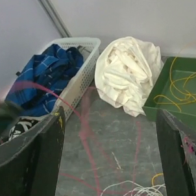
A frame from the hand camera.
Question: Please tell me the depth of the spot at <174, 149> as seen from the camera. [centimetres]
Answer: The depth is 10.8 centimetres.

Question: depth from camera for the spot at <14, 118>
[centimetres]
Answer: 17.9 centimetres or so.

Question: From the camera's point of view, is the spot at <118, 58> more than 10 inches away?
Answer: yes

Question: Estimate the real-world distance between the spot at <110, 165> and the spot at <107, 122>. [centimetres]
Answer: About 13.7 centimetres, straight-line.

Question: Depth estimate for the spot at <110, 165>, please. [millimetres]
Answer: About 662 millimetres from the camera.

